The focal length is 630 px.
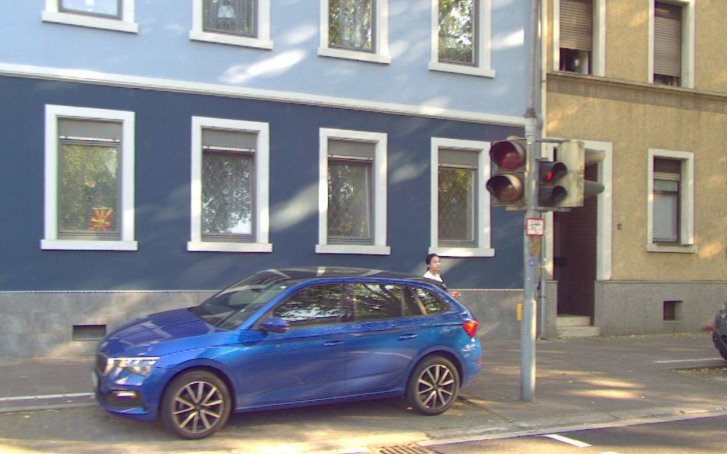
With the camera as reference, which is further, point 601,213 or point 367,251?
point 601,213

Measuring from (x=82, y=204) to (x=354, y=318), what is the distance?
535cm

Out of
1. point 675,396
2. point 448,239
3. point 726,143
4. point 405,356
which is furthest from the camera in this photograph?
point 726,143

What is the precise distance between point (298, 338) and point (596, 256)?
9541 millimetres

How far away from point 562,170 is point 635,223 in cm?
736

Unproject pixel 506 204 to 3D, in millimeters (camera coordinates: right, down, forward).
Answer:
(1628, -246, 7631)

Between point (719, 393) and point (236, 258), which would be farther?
point (236, 258)

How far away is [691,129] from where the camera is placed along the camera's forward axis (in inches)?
600

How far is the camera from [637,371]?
948 centimetres

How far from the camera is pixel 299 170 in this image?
1089cm

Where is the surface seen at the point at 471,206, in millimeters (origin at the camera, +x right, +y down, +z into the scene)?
(2039, -370, 12693)

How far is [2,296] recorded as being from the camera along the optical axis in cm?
856

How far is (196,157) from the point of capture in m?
10.1

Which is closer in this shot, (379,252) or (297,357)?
(297,357)

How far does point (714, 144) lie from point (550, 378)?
9.43 meters

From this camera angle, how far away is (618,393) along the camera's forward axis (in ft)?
26.5

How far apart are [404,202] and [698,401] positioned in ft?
18.2

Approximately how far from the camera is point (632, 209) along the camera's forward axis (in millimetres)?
14349

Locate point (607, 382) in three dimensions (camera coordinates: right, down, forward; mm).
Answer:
(3125, 1956, 8623)

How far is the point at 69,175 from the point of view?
938 cm

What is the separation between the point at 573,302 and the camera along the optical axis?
47.1 feet

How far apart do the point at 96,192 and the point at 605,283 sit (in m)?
10.2

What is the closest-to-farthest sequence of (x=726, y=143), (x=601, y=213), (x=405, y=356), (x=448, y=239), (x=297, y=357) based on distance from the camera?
(x=297, y=357)
(x=405, y=356)
(x=448, y=239)
(x=601, y=213)
(x=726, y=143)
